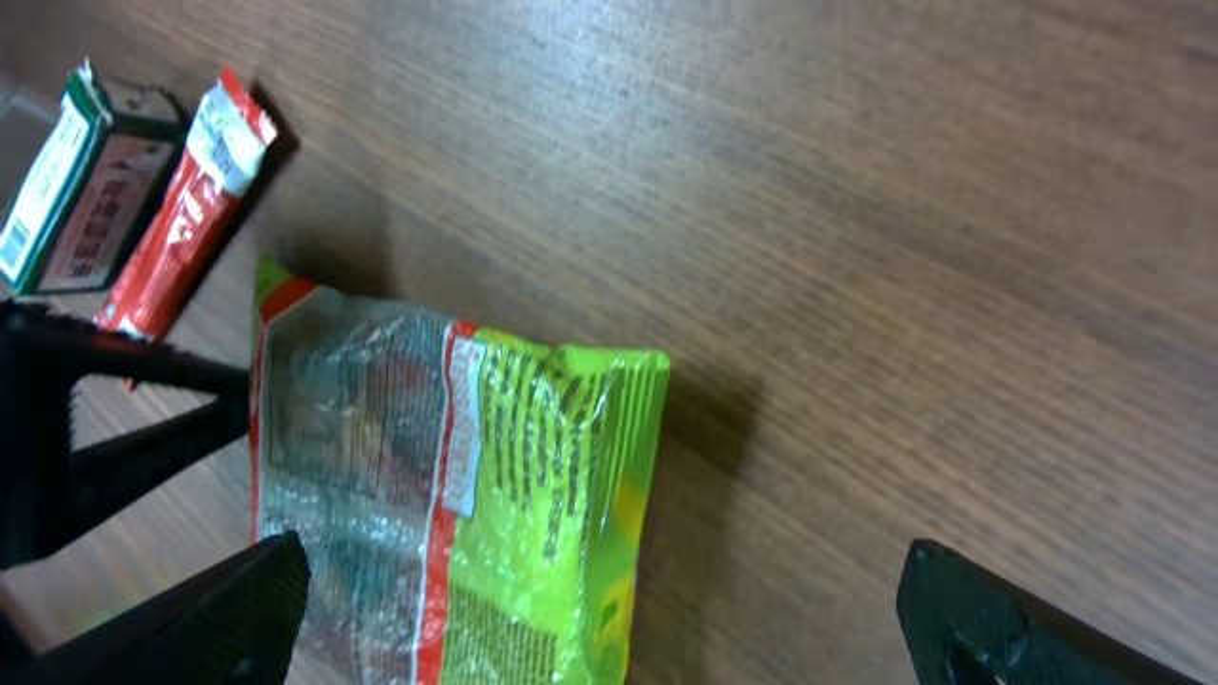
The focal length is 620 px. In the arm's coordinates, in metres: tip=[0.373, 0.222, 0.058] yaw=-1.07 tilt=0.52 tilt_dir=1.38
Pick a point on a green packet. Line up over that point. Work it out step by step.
Green packet: at (453, 438)
Spot straight below the gripper: (714, 449)
Gap right in the image ~ -0.068 m
Gap up in the image ~ -0.001 m
Image right, in the arm's axes = (cos(yaw), sin(yaw)) = (cos(-1.07), sin(-1.07)) = (0.480, -0.877)
Image up, in the arm's axes = (-sin(yaw), cos(yaw)) = (0.877, 0.480)
Move = gap right * image right + gap up * image up = -0.068 * (0.480, -0.877) + (-0.001) * (0.877, 0.480) = (-0.034, 0.059) m
New position = tip + move = (0.373, 0.222) + (-0.034, 0.059) = (0.339, 0.281) m
Length of the move = sqrt((-0.034)**2 + 0.059**2) = 0.068 m
Already lined up (within 0.02 m)? 0.068 >= 0.02, so no
